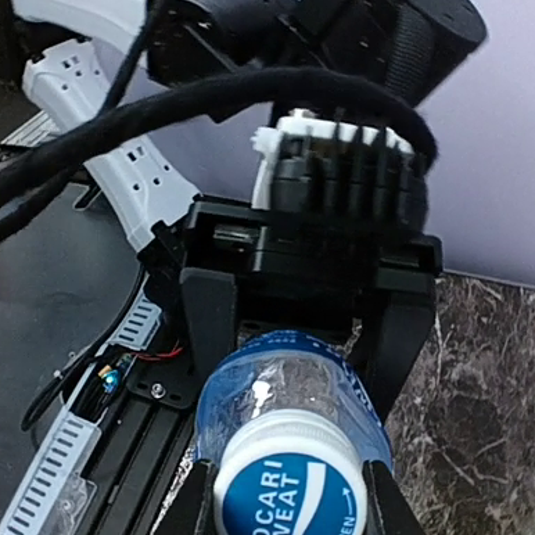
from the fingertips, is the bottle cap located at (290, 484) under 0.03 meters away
Yep.
